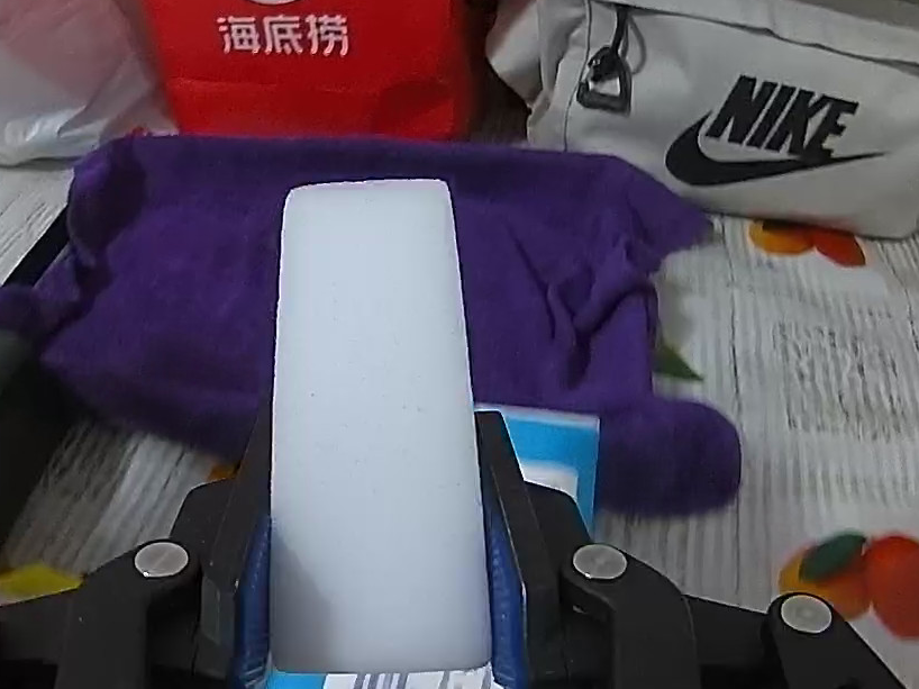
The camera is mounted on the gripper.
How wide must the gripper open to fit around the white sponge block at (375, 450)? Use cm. 2.9 centimetres
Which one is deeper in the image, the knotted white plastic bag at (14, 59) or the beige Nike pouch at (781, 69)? the knotted white plastic bag
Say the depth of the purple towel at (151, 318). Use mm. 362 millimetres
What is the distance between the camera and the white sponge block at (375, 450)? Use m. 0.094 metres
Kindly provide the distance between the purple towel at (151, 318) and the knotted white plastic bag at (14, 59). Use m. 0.229 metres
